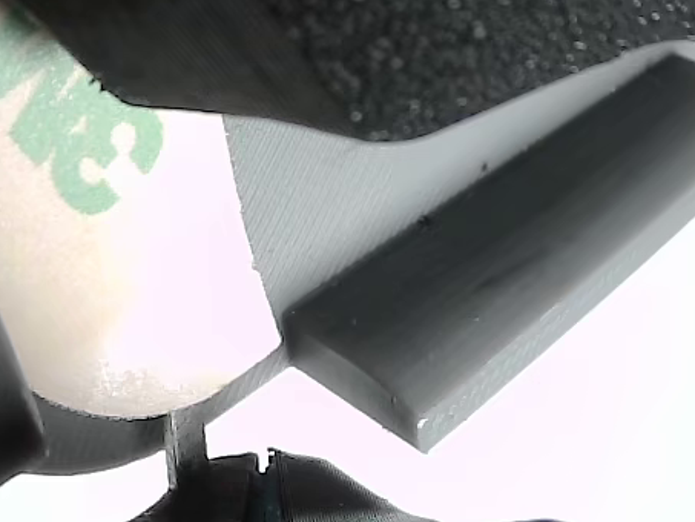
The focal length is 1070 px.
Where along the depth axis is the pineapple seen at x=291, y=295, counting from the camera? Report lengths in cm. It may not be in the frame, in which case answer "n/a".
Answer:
n/a
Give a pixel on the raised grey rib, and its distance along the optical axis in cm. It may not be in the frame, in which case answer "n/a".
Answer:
x=527, y=278, 13 centimetres
